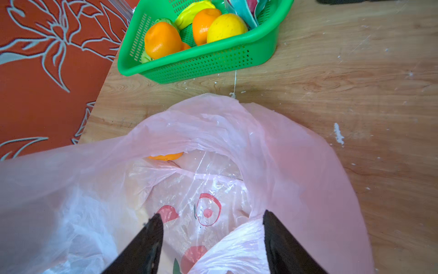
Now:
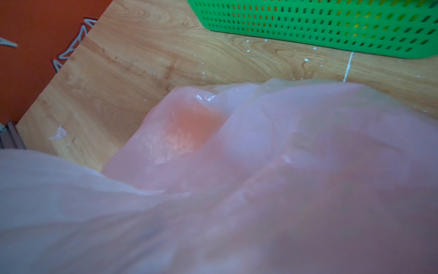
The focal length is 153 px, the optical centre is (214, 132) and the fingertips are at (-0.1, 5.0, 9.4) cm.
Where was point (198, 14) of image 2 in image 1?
[151, 79]
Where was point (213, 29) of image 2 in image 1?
[164, 83]
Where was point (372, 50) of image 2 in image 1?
[240, 67]
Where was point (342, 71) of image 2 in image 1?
[233, 82]
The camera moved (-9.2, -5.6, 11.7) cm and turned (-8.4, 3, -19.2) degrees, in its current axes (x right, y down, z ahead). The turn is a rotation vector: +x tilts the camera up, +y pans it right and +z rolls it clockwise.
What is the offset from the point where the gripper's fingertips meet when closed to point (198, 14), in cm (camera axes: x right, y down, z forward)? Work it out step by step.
Same point in image 1: (151, 79)
Lens distortion: small
Without the rotation = (151, 79) rotated by (8.4, -3, 19.2) degrees = (163, 30)
Shift in x = 163 − 198 = -35 px
Pixels from centre = 163 − 214 = -51 px
Depth = (focal length × move right − pixels from centre × move ahead) / shift = (153 × (-9.2) − (-51) × 11.7) / (-35) = (-1407.6 − (-596.7)) / (-35) = -810.9 / (-35) = 23.2 cm
Right of the camera ≈ -2.4 cm
Down from the camera ≈ -16.8 cm
Offset = (right, down, depth) − fingertips = (-2.4, -16.8, 23.2) − (-0.1, 5.0, 9.4) = (-2.3, -21.8, 13.8) cm
Is that point where the fingertips would close? no
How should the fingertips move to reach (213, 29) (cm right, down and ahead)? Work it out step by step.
Same point in image 1: (164, 83)
Lens distortion: small
Without the rotation = (164, 83) rotated by (8.4, -3, 19.2) degrees = (176, 39)
Shift in x = 176 − 213 = -37 px
Pixels from centre = 176 − 214 = -38 px
Depth = (focal length × move right − pixels from centre × move ahead) / shift = (153 × (-9.2) − (-38) × 11.7) / (-37) = (-1407.6 − (-444.6)) / (-37) = -963 / (-37) = 26.0 cm
Right of the camera ≈ -0.1 cm
Down from the camera ≈ -16.4 cm
Offset = (right, down, depth) − fingertips = (-0.1, -16.4, 26.0) − (-0.1, 5.0, 9.4) = (0.0, -21.4, 16.6) cm
Is that point where the fingertips would close? no
